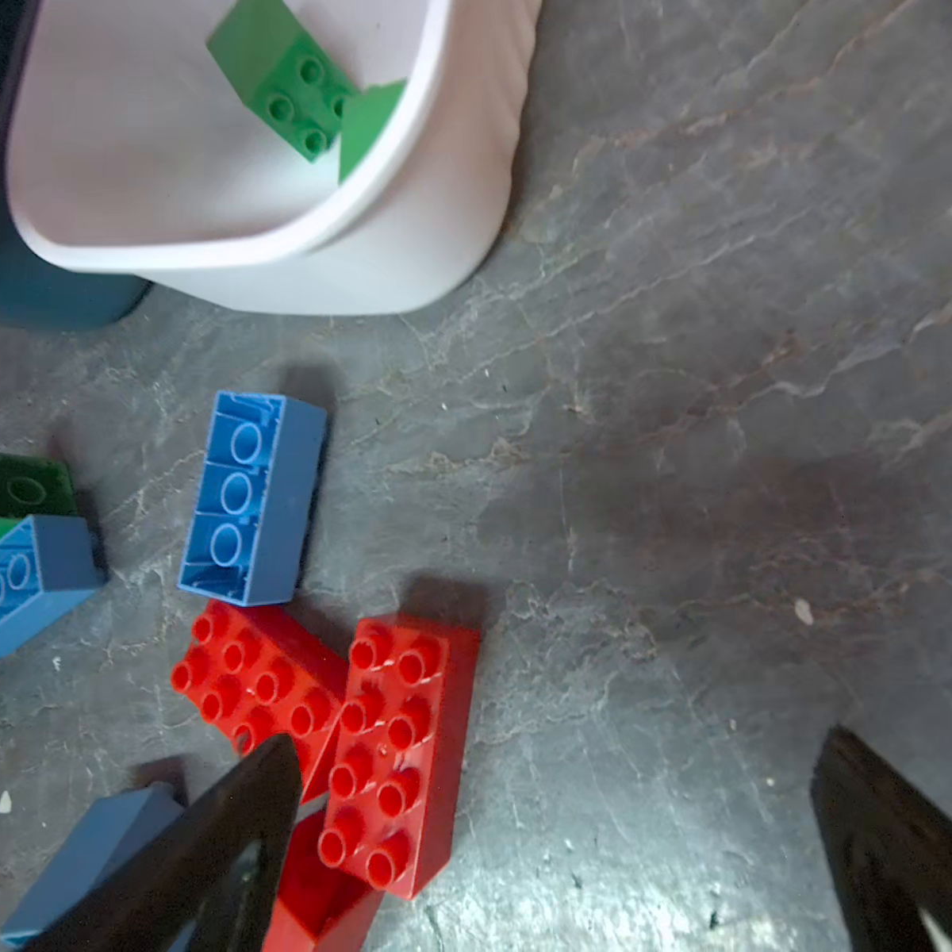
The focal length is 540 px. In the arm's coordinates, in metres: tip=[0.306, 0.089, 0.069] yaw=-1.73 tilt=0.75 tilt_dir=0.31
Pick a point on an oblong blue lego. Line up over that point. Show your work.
Oblong blue lego: pixel (250, 527)
Spot straight below the gripper: (625, 695)
Gap right in the image ≈ -0.122 m
Gap up in the image ≈ 0.045 m
Image right, in the arm's axes = (cos(yaw), sin(yaw)) = (cos(-1.73), sin(-1.73)) = (-0.159, -0.987)
Image up, in the arm's axes = (-sin(yaw), cos(yaw)) = (0.987, -0.159)
Move = gap right × image right + gap up × image up = -0.122 × (-0.159, -0.987) + 0.045 × (0.987, -0.159) = (0.064, 0.113) m
Target = tip + move = (0.306, 0.089) + (0.064, 0.113) = (0.370, 0.202) m
Length of the move = √(0.064² + 0.113²) = 0.130 m
Lined up to begin with (within 0.02 m)? 0.130 ≥ 0.02, so no
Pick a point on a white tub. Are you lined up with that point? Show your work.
White tub: pixel (159, 186)
Spot straight below the gripper: (625, 695)
Gap right in the image ≈ -0.169 m
Gap up in the image ≈ 0.167 m
Image right, in the arm's axes = (cos(yaw), sin(yaw)) = (cos(-1.73), sin(-1.73)) = (-0.159, -0.987)
Image up, in the arm's axes = (-sin(yaw), cos(yaw)) = (0.987, -0.159)
Move = gap right × image right + gap up × image up = -0.169 × (-0.159, -0.987) + 0.167 × (0.987, -0.159) = (0.192, 0.140) m
Target = tip + move = (0.306, 0.089) + (0.192, 0.140) = (0.498, 0.229) m
Length of the move = √(0.192² + 0.140²) = 0.238 m
Lined up (within 0.02 m)? 0.238 ≥ 0.02, so no
